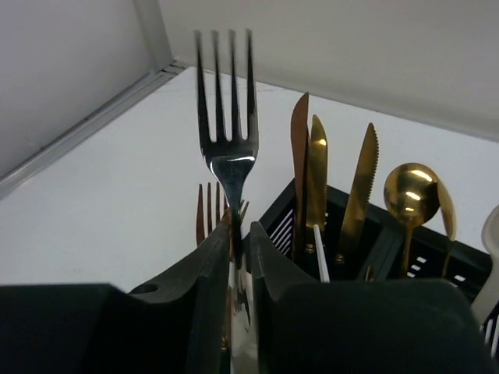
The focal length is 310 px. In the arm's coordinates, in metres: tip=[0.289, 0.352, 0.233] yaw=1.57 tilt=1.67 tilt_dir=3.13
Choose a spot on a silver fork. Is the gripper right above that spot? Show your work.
Silver fork: pixel (229, 159)
Where the gripper would land: (259, 361)
Offset right in the image ≈ -0.002 m
Offset up in the image ≈ 0.016 m
Image right, in the arm's axes = (cos(yaw), sin(yaw)) = (cos(1.57), sin(1.57)) = (0.001, 1.000)
Image up, in the arm's axes = (-sin(yaw), cos(yaw)) = (-1.000, 0.001)
Move = offset right × image right + offset up × image up = -0.002 × (0.001, 1.000) + 0.016 × (-1.000, 0.001) = (-0.016, -0.002) m
Target = tip + move = (0.289, 0.352) + (-0.016, -0.002) = (0.273, 0.350) m
Length of the move = √((-0.016)² + (-0.002)²) = 0.016 m
Lined up (within 0.02 m)? 0.016 < 0.02, so yes
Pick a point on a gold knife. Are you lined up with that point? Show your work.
Gold knife: pixel (354, 217)
Where the gripper would land: (259, 361)
Offset right in the image ≈ 0.085 m
Offset up in the image ≈ 0.069 m
Image right, in the arm's axes = (cos(yaw), sin(yaw)) = (cos(1.57), sin(1.57)) = (0.001, 1.000)
Image up, in the arm's axes = (-sin(yaw), cos(yaw)) = (-1.000, 0.001)
Move = offset right × image right + offset up × image up = 0.085 × (0.001, 1.000) + 0.069 × (-1.000, 0.001) = (-0.069, 0.085) m
Target = tip + move = (0.289, 0.352) + (-0.069, 0.085) = (0.220, 0.437) m
Length of the move = √((-0.069)² + 0.085²) = 0.109 m
Lined up (within 0.02 m)? 0.109 ≥ 0.02, so no
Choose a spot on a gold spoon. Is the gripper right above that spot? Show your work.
Gold spoon: pixel (409, 192)
Where the gripper would land: (259, 361)
Offset right in the image ≈ 0.122 m
Offset up in the image ≈ 0.070 m
Image right, in the arm's axes = (cos(yaw), sin(yaw)) = (cos(1.57), sin(1.57)) = (0.001, 1.000)
Image up, in the arm's axes = (-sin(yaw), cos(yaw)) = (-1.000, 0.001)
Move = offset right × image right + offset up × image up = 0.122 × (0.001, 1.000) + 0.070 × (-1.000, 0.001) = (-0.070, 0.122) m
Target = tip + move = (0.289, 0.352) + (-0.070, 0.122) = (0.219, 0.474) m
Length of the move = √((-0.070)² + 0.122²) = 0.141 m
Lined up (within 0.02 m)? 0.141 ≥ 0.02, so no
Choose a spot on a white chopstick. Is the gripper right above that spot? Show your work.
White chopstick: pixel (321, 257)
Where the gripper would land: (259, 361)
Offset right in the image ≈ 0.058 m
Offset up in the image ≈ 0.051 m
Image right, in the arm's axes = (cos(yaw), sin(yaw)) = (cos(1.57), sin(1.57)) = (0.001, 1.000)
Image up, in the arm's axes = (-sin(yaw), cos(yaw)) = (-1.000, 0.001)
Move = offset right × image right + offset up × image up = 0.058 × (0.001, 1.000) + 0.051 × (-1.000, 0.001) = (-0.051, 0.058) m
Target = tip + move = (0.289, 0.352) + (-0.051, 0.058) = (0.238, 0.410) m
Length of the move = √((-0.051)² + 0.058²) = 0.077 m
Lined up (within 0.02 m)? 0.077 ≥ 0.02, so no
